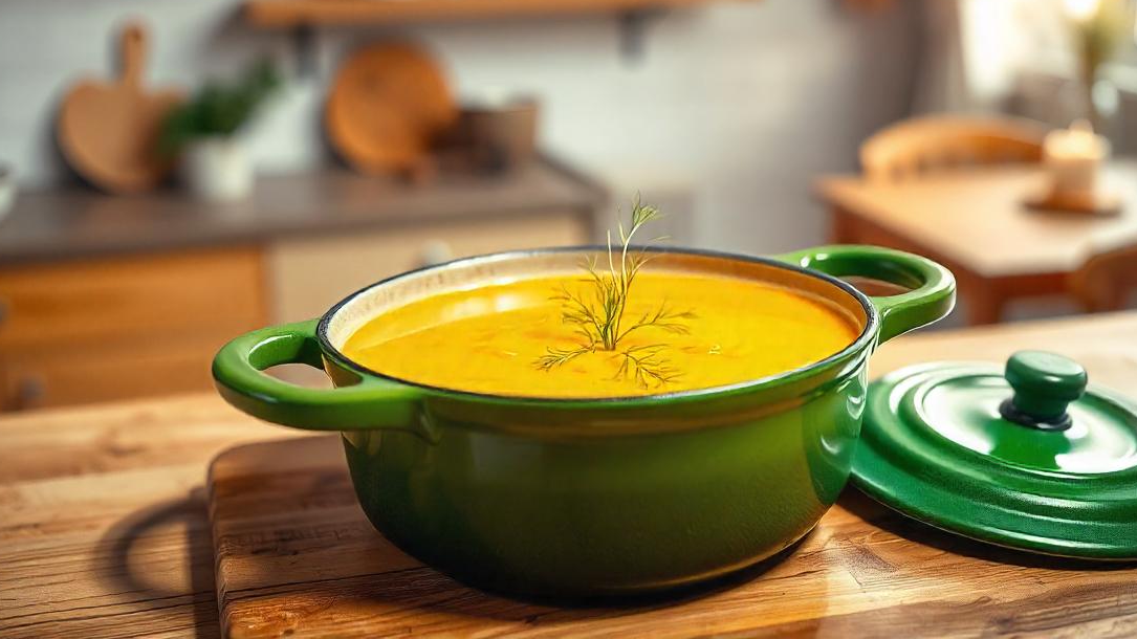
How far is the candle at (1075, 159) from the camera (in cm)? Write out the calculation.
Endpoints: (1076, 121), (1076, 206)
Physical span ≈ 15.4 cm
Span in pixels = 206 - 121 = 85 px
Focal length ≈ 1270 px
Depth = focal length * physical span / span in pixels = 1270 * 15.4 / 85 = 230.1 cm
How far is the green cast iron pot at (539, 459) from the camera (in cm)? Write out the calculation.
Endpoints: (226, 343), (902, 334)
Physical span ≈ 31.9 cm
Span in pixels = sqrt((902 - 226)^2 + (343 - 334)^2) = 676 px
Depth = focal length * physical span / span in pixels = 1270 * 31.9 / 676 = 59.9 cm
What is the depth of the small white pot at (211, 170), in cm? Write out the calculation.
Endpoints: (177, 169), (254, 169)
Physical span ≈ 16.3 cm
Span in pixels = 254 - 177 = 77 px
Depth = focal length * physical span / span in pixels = 1270 * 16.3 / 77 = 268.8 cm
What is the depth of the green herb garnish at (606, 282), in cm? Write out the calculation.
Endpoints: (638, 200), (638, 387)
Physical span ≈ 10.6 cm
Span in pixels = 387 - 200 = 187 px
Depth = focal length * physical span / span in pixels = 1270 * 10.6 / 187 = 72.0 cm
